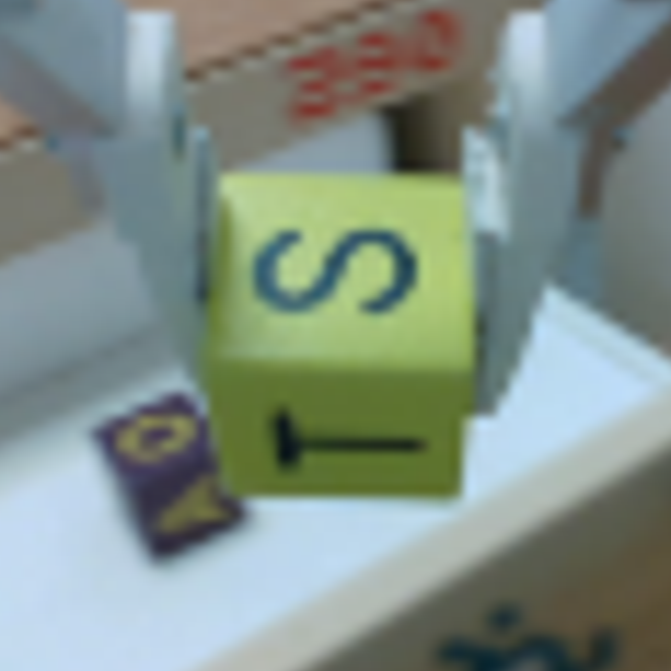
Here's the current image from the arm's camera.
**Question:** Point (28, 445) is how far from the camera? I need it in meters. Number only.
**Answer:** 0.450

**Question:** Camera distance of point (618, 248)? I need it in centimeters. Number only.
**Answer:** 62.5

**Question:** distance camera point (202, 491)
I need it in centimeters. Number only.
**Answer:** 38.9

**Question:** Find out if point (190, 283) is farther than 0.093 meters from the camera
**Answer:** yes

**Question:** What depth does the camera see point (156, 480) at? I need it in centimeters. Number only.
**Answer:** 37.8

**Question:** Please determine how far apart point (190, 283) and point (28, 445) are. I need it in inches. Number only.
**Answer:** 11.5

